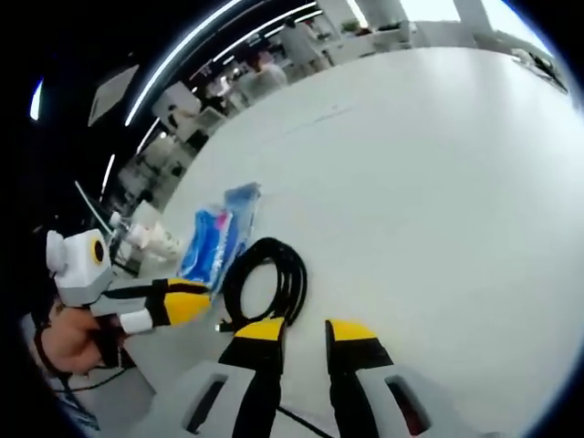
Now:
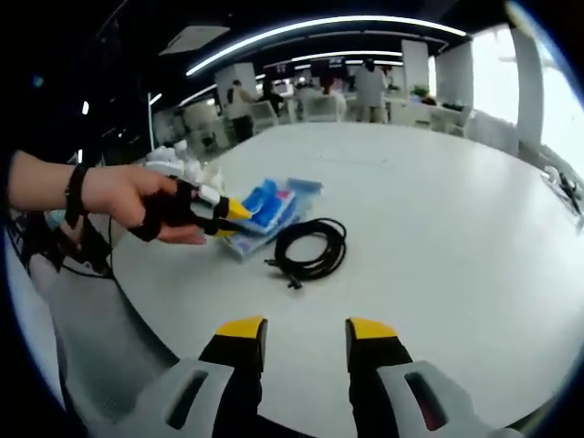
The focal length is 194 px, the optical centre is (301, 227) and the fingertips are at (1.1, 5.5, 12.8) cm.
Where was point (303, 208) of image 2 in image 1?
[246, 225]
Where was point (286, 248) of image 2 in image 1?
[236, 299]
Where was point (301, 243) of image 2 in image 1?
[253, 281]
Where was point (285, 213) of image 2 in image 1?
[227, 243]
